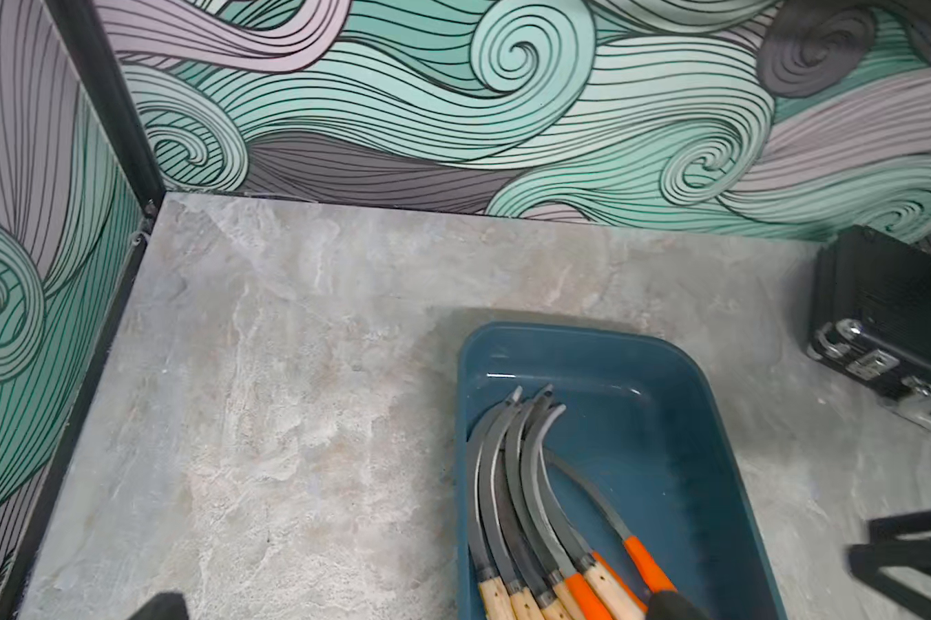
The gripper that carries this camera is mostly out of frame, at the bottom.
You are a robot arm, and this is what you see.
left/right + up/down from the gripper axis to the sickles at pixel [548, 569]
right: 11.5 cm and down: 25.8 cm

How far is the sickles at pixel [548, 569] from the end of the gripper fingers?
~35.4 cm

